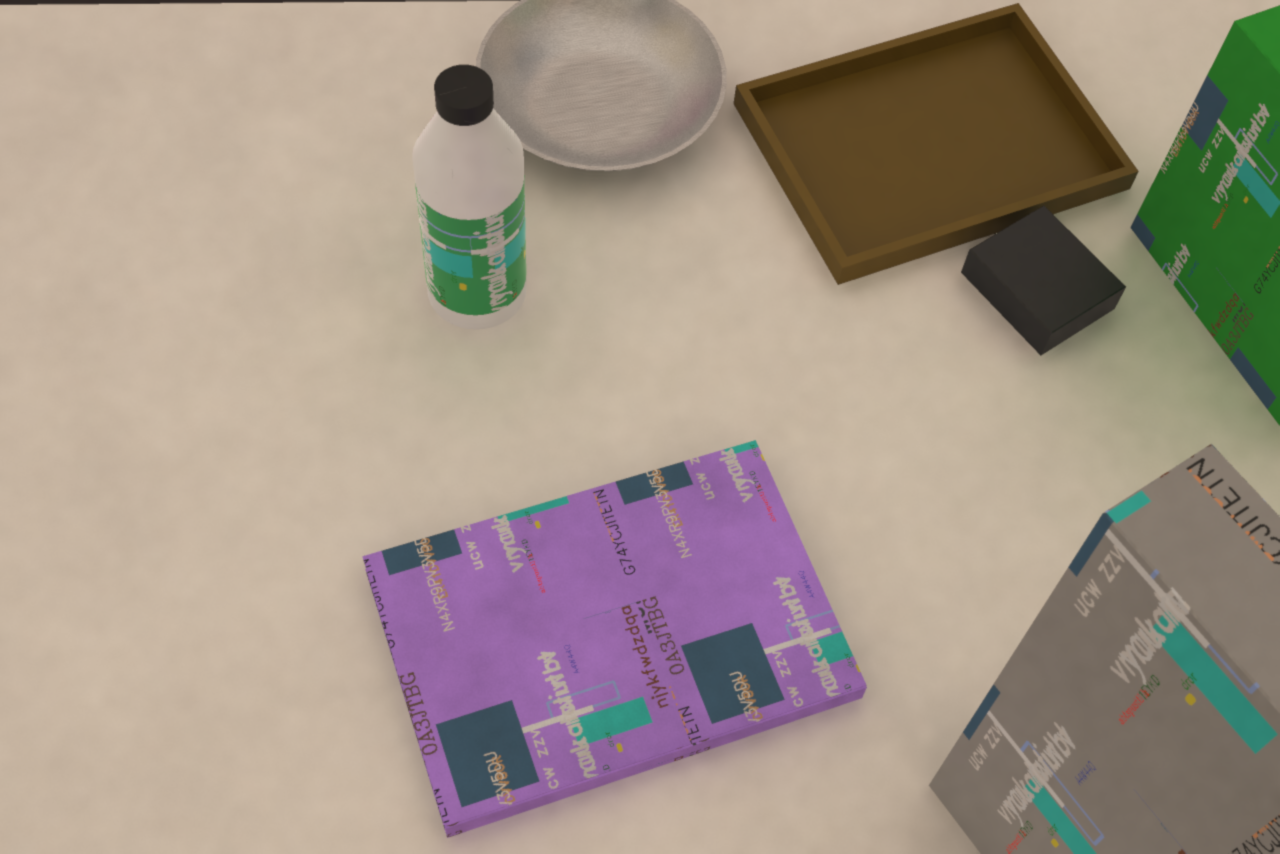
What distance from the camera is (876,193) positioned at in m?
1.032

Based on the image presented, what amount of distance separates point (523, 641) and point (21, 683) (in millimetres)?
261

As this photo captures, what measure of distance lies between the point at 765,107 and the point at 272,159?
318mm

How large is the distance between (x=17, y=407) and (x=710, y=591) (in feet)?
1.339

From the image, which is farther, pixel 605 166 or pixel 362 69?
pixel 362 69

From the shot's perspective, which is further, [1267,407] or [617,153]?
[617,153]

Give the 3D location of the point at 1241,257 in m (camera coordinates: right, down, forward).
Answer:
(0.346, -0.098, 0.938)

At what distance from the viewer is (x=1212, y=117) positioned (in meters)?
0.918

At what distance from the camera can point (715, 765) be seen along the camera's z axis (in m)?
0.841

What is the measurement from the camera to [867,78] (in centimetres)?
108.0

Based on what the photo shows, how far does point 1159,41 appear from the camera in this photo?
1.114 metres

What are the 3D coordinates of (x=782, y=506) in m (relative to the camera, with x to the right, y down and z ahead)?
(0.079, 0.044, 0.900)

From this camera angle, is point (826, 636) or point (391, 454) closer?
point (826, 636)

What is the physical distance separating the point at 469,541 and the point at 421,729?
0.108 meters

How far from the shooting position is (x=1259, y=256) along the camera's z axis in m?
0.923

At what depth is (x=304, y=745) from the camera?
0.836 metres

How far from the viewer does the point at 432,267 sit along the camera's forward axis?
0.933m
